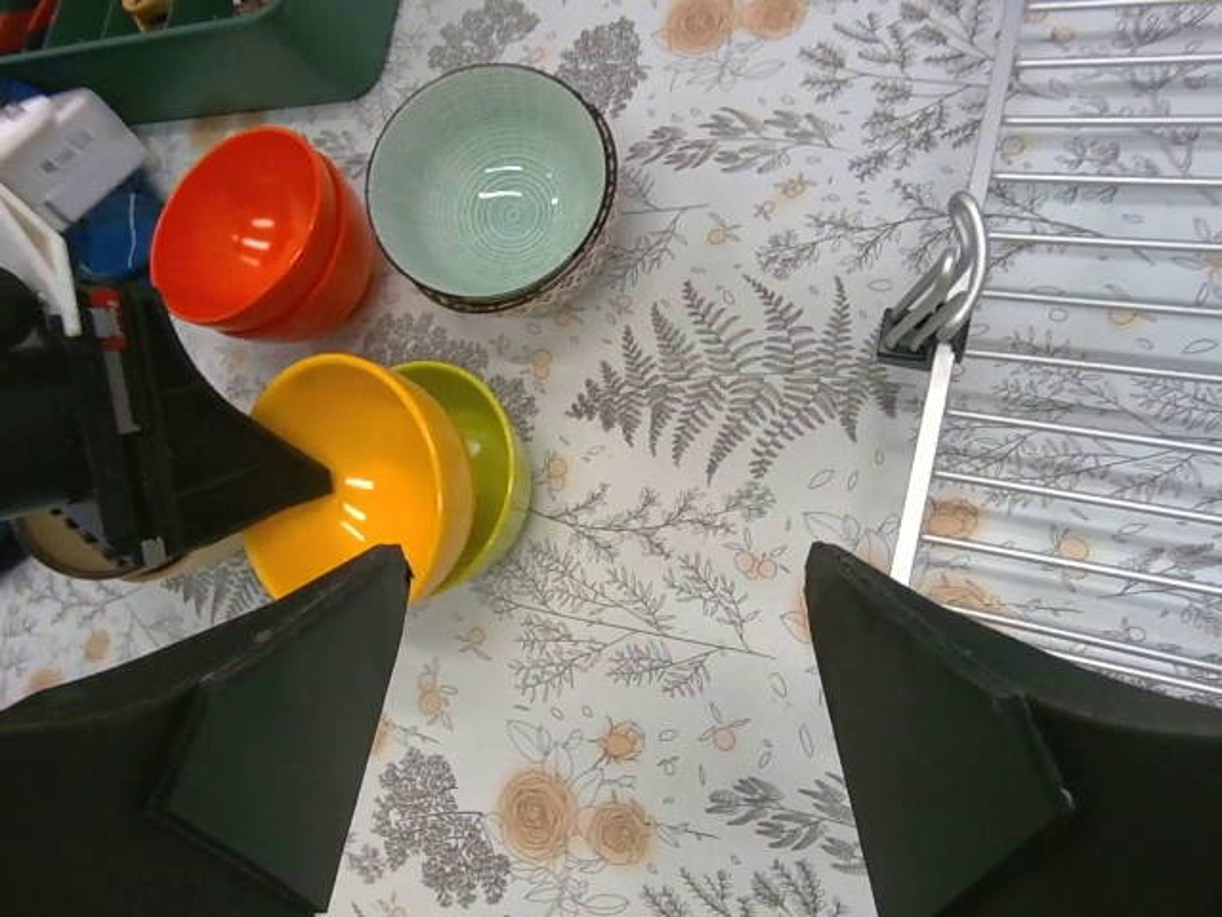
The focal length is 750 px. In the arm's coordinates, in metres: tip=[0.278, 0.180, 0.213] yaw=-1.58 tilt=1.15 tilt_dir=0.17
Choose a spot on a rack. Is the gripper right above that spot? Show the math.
Rack: at (1131, 568)
Spot straight below the gripper: (775, 613)
Error right in the picture: about 0.136 m
Error up in the picture: about 0.014 m
Picture right, in the arm's axes = (cos(yaw), sin(yaw)) = (cos(-1.58), sin(-1.58)) = (-0.009, -1.000)
Picture up, in the arm's axes = (-sin(yaw), cos(yaw)) = (1.000, -0.009)
Move = error right * picture right + error up * picture up = 0.136 * (-0.009, -1.000) + 0.014 * (1.000, -0.009) = (0.013, -0.136) m
New position = tip + move = (0.278, 0.180) + (0.013, -0.136) = (0.291, 0.044) m
Distance to move = sqrt(0.013^2 + (-0.136)^2) = 0.137 m
Lined up (within 0.02 m)? 0.137 >= 0.02, so no
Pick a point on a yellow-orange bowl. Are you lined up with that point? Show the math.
Yellow-orange bowl: at (392, 449)
Spot straight below the gripper: (775, 613)
Error right in the picture: about -0.163 m
Error up in the picture: about 0.075 m
Picture right, in the arm's axes = (cos(yaw), sin(yaw)) = (cos(-1.58), sin(-1.58)) = (-0.009, -1.000)
Picture up, in the arm's axes = (-sin(yaw), cos(yaw)) = (1.000, -0.009)
Move = error right * picture right + error up * picture up = -0.163 * (-0.009, -1.000) + 0.075 * (1.000, -0.009) = (0.076, 0.162) m
New position = tip + move = (0.278, 0.180) + (0.076, 0.162) = (0.354, 0.342) m
Distance to move = sqrt(0.076^2 + 0.162^2) = 0.179 m
Lined up (within 0.02 m)? 0.179 >= 0.02, so no
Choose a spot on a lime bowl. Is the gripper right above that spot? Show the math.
Lime bowl: at (493, 444)
Spot straight below the gripper: (775, 613)
Error right in the picture: about -0.125 m
Error up in the picture: about 0.080 m
Picture right, in the arm's axes = (cos(yaw), sin(yaw)) = (cos(-1.58), sin(-1.58)) = (-0.009, -1.000)
Picture up, in the arm's axes = (-sin(yaw), cos(yaw)) = (1.000, -0.009)
Move = error right * picture right + error up * picture up = -0.125 * (-0.009, -1.000) + 0.080 * (1.000, -0.009) = (0.081, 0.124) m
New position = tip + move = (0.278, 0.180) + (0.081, 0.124) = (0.359, 0.304) m
Distance to move = sqrt(0.081^2 + 0.124^2) = 0.148 m
Lined up (within 0.02 m)? 0.148 >= 0.02, so no
